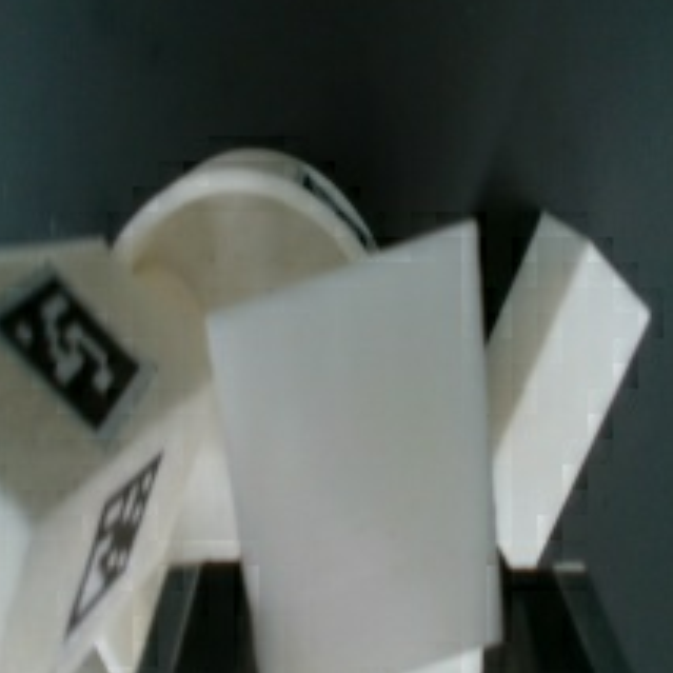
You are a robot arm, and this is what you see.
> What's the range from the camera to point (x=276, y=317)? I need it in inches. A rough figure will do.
3 inches
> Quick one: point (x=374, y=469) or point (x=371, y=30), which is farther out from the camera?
Point (x=371, y=30)
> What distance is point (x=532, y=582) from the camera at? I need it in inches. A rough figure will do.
3 inches
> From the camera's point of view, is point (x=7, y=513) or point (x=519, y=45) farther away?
Point (x=519, y=45)
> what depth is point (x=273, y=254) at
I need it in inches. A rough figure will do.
5 inches
